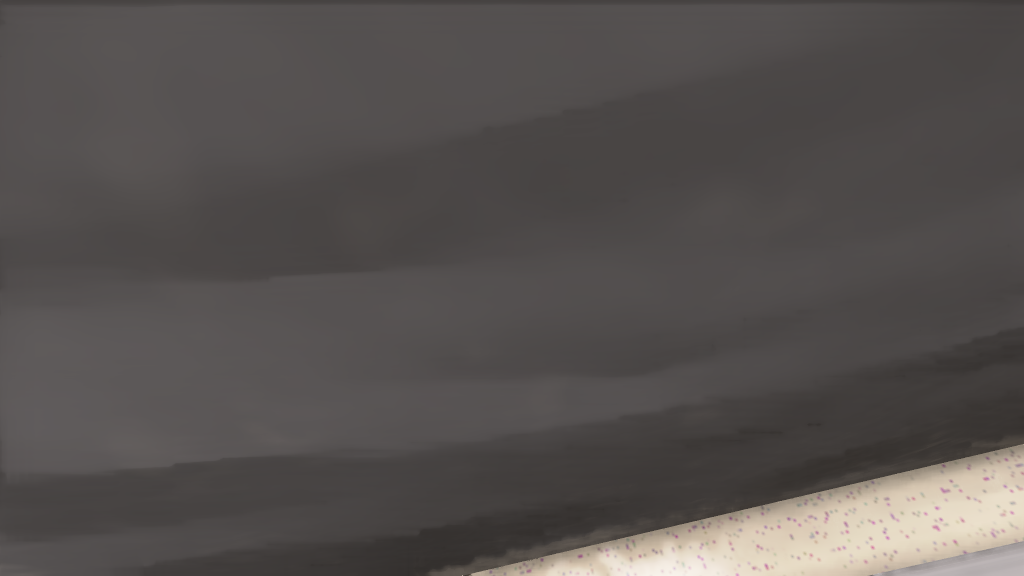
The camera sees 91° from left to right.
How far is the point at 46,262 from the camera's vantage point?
0.704 feet

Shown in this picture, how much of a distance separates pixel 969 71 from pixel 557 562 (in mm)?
1197

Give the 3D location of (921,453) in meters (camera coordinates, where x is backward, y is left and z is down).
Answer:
(-0.973, -0.793, 0.321)

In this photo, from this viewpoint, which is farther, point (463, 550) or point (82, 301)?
point (463, 550)

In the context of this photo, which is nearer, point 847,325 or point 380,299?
point 380,299

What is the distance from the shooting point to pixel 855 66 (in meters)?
0.208

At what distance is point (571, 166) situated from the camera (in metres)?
0.224

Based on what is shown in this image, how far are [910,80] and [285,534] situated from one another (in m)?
0.727

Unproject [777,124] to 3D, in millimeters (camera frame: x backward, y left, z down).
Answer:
(-226, -119, -74)

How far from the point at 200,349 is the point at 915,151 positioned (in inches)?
15.67

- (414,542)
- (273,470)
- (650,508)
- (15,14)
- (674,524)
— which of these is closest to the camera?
(15,14)

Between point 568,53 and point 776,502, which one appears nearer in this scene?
point 568,53

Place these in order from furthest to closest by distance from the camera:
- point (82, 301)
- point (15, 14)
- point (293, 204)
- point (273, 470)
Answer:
1. point (273, 470)
2. point (82, 301)
3. point (293, 204)
4. point (15, 14)

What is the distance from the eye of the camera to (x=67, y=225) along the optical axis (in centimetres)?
20.1

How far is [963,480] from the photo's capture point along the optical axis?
109.5cm

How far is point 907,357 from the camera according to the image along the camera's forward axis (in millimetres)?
510

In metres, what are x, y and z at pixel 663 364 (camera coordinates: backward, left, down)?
(-0.416, -0.125, 0.063)

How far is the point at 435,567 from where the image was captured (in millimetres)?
1024

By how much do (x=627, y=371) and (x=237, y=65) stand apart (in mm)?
342

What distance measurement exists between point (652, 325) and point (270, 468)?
35.1cm

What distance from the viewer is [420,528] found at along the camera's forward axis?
0.728m

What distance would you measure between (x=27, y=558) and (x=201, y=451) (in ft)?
1.083

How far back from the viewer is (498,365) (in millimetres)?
365
